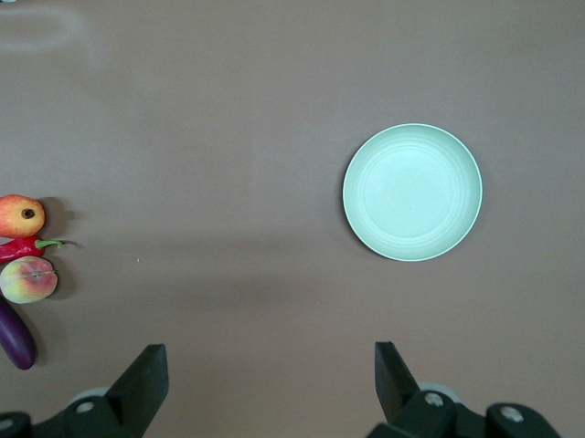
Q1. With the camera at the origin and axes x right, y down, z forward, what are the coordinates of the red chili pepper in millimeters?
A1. (-482, 49, 608)

